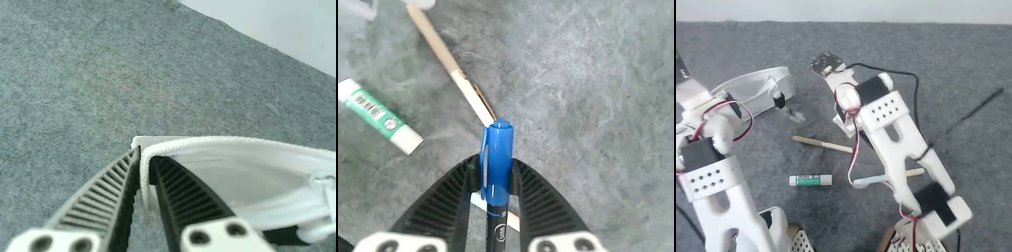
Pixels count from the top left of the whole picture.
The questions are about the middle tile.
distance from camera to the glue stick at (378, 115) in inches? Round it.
8 inches
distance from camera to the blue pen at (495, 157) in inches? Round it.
5 inches
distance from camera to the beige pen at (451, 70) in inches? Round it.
8 inches
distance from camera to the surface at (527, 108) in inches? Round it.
9 inches
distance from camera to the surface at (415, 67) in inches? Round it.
8 inches
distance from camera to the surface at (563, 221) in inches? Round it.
3 inches
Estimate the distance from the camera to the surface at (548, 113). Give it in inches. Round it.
9 inches
